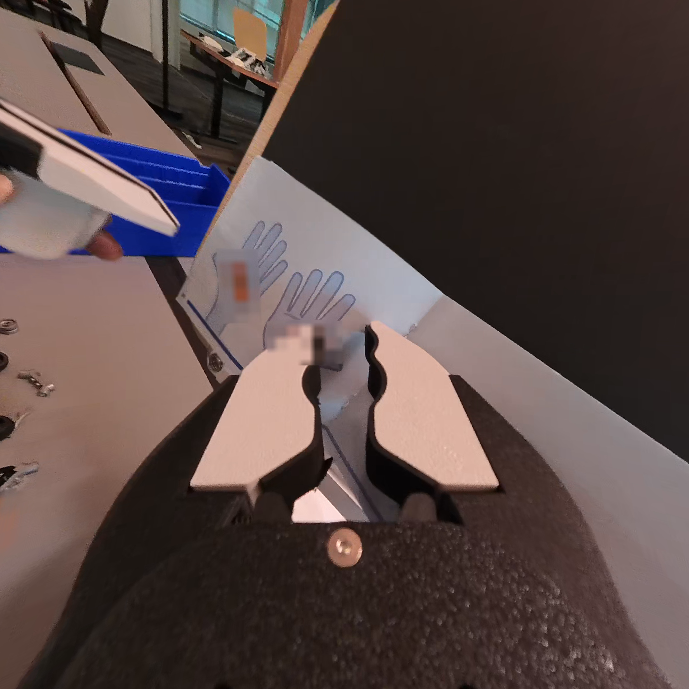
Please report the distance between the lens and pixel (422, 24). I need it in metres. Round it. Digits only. 0.14
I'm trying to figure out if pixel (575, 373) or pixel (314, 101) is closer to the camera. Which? pixel (575, 373)
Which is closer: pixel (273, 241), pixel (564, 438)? pixel (564, 438)
